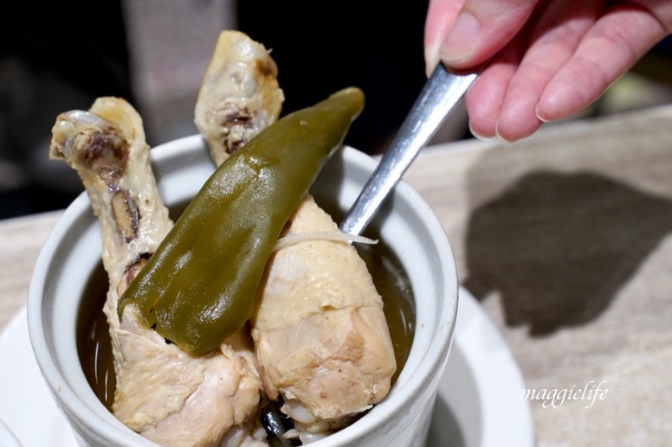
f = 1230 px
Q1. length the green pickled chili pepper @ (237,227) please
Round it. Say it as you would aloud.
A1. three inches

